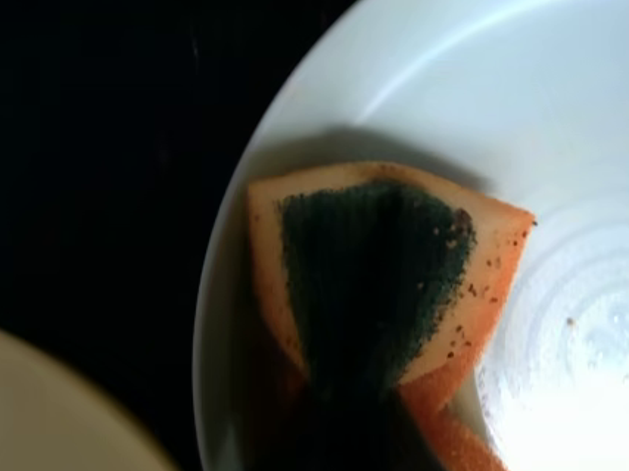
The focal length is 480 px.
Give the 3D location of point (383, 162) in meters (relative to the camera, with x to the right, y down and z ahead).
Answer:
(0.014, -0.015, 0.098)

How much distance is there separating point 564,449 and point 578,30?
94 mm

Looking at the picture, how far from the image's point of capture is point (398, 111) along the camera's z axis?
0.100 m

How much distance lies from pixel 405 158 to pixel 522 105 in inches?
1.08

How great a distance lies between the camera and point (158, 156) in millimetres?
108

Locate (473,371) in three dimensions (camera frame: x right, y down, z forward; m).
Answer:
(0.036, 0.030, 0.105)

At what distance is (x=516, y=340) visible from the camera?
0.105 m

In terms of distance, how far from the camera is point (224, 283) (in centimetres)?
9.7

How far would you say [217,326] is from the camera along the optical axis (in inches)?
3.89

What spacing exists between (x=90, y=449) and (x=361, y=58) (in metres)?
0.097

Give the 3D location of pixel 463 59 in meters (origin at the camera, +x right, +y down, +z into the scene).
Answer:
(0.031, -0.037, 0.097)

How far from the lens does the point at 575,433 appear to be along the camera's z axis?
106 millimetres

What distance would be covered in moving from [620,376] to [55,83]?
0.470ft

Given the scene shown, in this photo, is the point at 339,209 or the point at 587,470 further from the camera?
the point at 587,470

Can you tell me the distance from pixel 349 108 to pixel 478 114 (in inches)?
1.08

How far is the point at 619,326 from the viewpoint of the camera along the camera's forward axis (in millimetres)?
106

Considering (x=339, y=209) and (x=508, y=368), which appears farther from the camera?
(x=508, y=368)

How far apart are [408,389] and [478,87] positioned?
0.063m

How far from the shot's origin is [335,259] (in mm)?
81

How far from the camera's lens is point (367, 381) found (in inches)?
2.98
